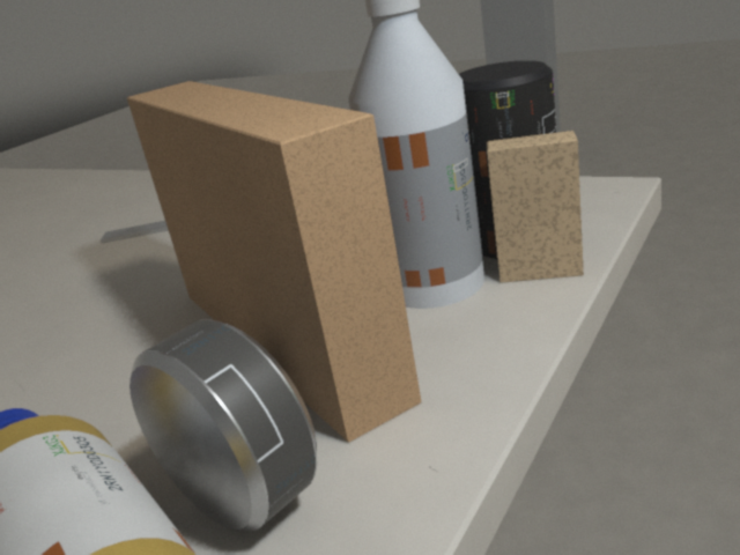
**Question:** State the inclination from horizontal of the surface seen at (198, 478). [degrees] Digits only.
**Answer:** 90

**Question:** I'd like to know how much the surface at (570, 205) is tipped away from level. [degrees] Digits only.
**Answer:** 90

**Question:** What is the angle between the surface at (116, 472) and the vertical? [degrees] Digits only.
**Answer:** 41

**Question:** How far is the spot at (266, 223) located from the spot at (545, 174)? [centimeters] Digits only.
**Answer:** 19

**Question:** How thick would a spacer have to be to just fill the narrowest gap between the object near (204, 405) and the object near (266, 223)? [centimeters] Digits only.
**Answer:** 4

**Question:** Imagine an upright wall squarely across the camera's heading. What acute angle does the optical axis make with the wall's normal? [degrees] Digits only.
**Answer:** 25

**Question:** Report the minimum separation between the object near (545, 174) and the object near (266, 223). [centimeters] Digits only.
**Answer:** 11

